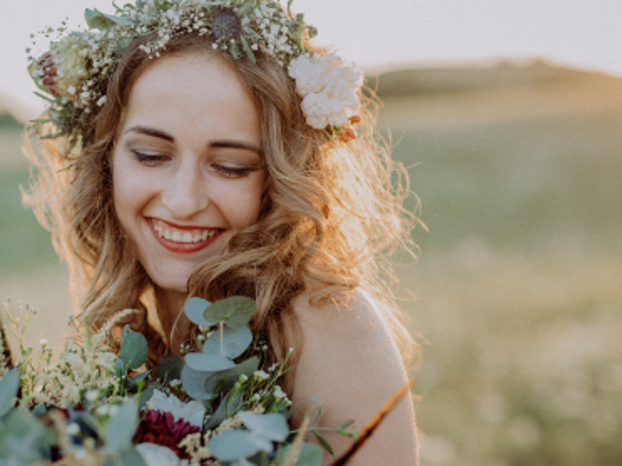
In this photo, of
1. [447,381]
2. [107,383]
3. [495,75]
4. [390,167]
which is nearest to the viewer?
[107,383]

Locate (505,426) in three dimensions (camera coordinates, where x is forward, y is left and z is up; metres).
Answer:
(5.32, -1.74, -1.75)

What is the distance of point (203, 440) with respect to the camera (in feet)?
4.80

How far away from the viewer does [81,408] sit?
1.41 meters

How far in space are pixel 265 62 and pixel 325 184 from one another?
508 millimetres

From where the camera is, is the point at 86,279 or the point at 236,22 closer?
the point at 236,22

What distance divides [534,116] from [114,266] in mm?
20735

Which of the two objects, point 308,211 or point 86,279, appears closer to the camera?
point 308,211

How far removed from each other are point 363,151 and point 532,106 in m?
22.3

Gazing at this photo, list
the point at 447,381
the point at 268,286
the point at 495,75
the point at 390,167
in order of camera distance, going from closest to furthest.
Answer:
the point at 268,286 → the point at 390,167 → the point at 447,381 → the point at 495,75

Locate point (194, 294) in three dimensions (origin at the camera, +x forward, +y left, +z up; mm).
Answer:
(2157, 439, -233)

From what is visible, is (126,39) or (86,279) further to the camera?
(86,279)

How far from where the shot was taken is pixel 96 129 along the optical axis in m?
2.36

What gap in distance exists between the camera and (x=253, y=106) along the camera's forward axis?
207 cm

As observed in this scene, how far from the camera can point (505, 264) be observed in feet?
32.3

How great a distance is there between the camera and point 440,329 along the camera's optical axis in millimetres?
7281

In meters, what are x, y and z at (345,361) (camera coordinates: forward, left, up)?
(1.82, -0.10, -0.40)

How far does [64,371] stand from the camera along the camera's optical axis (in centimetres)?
158

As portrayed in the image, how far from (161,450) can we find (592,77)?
23777mm

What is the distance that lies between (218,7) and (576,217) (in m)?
11.8

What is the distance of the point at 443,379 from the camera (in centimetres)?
617

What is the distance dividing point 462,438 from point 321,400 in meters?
3.88

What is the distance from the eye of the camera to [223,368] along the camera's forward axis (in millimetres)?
1567
